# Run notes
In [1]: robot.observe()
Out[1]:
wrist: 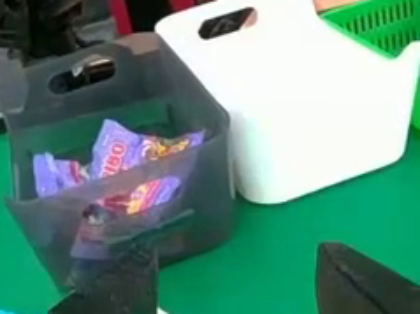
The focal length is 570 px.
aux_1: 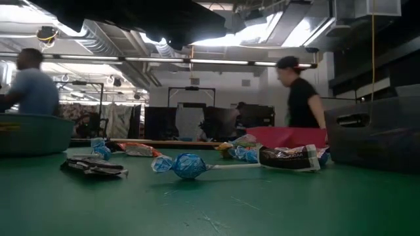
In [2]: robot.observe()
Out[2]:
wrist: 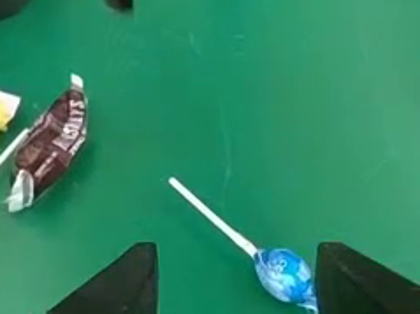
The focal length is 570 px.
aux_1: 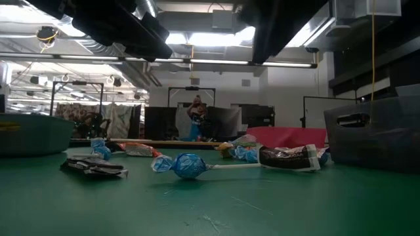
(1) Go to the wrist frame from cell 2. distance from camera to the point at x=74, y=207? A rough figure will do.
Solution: 26 centimetres, roughly.
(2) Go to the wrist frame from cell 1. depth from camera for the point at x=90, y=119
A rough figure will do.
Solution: It's roughly 49 centimetres from the lens.
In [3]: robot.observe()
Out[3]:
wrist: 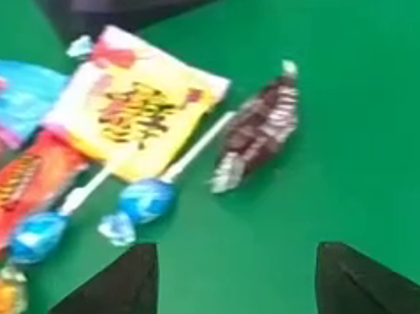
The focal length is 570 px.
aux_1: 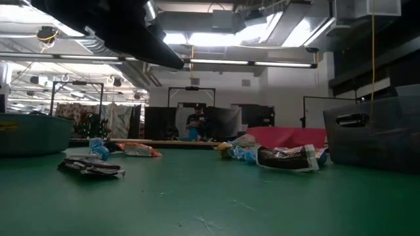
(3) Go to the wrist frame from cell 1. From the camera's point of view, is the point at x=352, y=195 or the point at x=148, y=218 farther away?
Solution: Looks like the point at x=352, y=195.
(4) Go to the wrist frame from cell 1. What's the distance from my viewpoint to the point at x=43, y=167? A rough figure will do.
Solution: Estimated at 42 centimetres.
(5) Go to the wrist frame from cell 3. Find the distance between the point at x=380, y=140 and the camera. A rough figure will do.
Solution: Approximately 28 centimetres.
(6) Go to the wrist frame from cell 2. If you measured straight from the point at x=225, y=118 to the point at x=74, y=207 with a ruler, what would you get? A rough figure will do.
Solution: Approximately 9 centimetres.
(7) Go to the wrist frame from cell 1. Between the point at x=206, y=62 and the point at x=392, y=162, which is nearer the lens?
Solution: Pretty sure it's the point at x=392, y=162.
